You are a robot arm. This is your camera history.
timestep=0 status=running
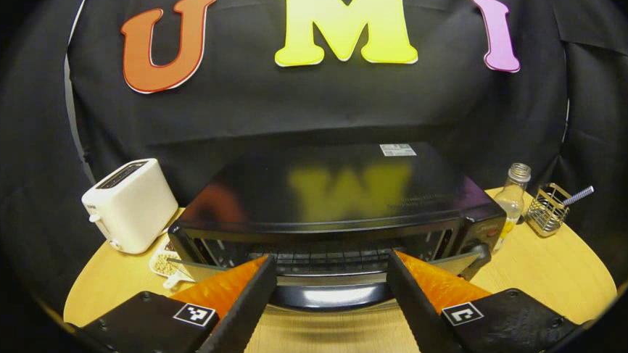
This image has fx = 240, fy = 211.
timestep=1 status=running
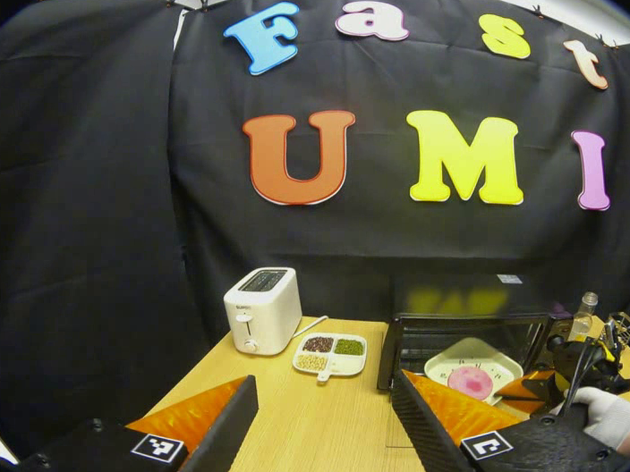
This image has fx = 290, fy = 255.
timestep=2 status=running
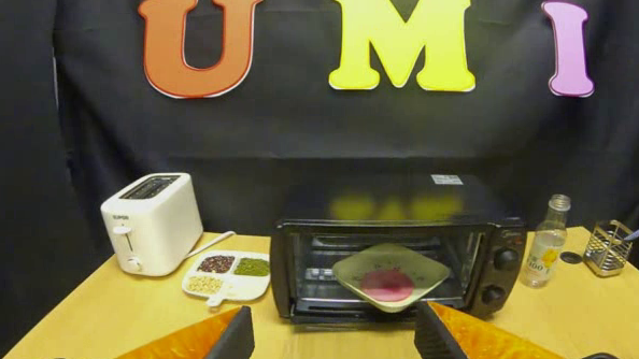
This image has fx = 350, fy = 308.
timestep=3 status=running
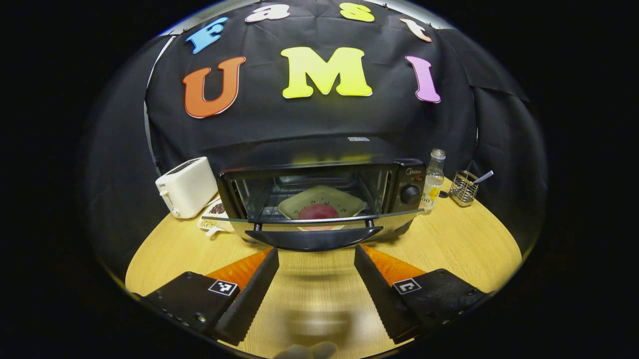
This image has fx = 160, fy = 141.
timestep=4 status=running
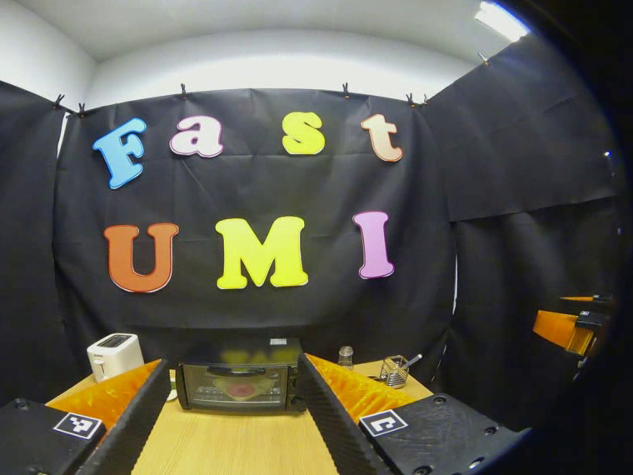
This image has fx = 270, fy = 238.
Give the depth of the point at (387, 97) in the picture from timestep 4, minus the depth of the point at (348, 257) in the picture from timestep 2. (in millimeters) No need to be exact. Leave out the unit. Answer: 711
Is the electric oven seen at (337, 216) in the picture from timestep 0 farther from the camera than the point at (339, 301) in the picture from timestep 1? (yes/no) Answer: No
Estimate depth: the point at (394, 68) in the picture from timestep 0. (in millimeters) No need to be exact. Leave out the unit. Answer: 469
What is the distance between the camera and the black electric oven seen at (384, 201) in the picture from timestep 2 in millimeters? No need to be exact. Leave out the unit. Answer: 480
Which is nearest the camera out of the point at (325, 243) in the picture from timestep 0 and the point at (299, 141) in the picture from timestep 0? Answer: point at (325, 243) in the picture from timestep 0
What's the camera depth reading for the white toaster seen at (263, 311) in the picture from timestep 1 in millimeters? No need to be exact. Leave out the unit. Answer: 545
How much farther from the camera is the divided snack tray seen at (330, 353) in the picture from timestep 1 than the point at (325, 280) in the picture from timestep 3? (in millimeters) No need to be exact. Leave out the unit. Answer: 328
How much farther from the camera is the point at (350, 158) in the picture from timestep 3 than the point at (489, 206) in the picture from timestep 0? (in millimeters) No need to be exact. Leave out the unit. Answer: 64
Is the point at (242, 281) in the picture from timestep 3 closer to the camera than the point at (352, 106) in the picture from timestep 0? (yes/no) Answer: Yes
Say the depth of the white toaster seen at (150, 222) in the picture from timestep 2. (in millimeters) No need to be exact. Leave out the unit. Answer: 537
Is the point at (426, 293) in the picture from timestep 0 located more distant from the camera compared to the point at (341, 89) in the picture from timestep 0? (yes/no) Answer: No
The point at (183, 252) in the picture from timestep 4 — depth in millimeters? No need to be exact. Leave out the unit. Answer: 919
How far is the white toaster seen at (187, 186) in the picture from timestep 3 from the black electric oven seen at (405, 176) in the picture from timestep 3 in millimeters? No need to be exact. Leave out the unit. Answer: 549
